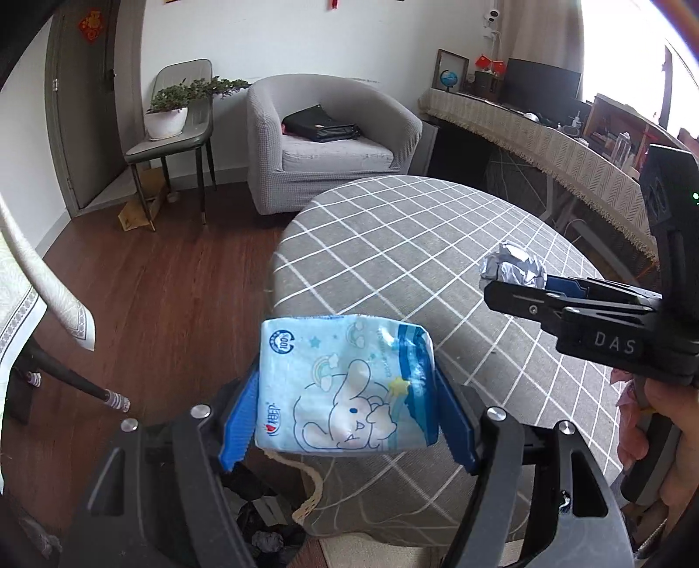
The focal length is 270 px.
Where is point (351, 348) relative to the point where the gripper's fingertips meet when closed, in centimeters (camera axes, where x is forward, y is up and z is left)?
(-2.0, 1.0, -0.2)

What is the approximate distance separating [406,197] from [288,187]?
0.75 meters

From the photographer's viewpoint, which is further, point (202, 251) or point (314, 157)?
point (202, 251)

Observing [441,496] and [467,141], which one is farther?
[467,141]

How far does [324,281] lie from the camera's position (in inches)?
8.31

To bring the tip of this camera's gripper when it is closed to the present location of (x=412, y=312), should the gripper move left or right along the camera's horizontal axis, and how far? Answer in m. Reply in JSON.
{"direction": "right", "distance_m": 0.050}

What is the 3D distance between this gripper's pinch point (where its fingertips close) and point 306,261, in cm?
11.7

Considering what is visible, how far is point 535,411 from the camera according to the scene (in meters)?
0.14

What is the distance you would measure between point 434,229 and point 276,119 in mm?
771

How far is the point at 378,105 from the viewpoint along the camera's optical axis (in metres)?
1.04

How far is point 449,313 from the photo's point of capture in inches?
7.98

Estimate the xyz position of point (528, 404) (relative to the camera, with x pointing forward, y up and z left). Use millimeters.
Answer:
(147, -83, -131)

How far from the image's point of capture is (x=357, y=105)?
1.12m

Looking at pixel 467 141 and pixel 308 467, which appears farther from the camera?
pixel 467 141

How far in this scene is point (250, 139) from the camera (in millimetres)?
877

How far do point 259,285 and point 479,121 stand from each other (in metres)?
1.25

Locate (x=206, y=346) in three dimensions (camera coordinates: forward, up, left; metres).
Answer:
(0.712, -0.170, 0.419)

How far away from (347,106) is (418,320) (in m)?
1.35

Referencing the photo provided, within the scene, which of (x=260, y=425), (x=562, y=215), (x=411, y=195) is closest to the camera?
(x=260, y=425)

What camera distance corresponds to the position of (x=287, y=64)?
104.5 centimetres

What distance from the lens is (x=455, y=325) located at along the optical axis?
0.639ft

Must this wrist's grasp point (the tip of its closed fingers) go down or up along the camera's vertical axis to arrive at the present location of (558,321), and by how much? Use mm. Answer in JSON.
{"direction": "up", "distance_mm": 19}

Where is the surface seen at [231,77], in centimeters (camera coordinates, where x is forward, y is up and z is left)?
(100.7, 114.1, 62.4)

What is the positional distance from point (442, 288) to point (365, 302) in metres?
0.07

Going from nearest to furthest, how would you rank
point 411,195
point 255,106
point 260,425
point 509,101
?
1. point 260,425
2. point 411,195
3. point 255,106
4. point 509,101

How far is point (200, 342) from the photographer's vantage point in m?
0.72

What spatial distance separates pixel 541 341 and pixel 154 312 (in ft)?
3.34
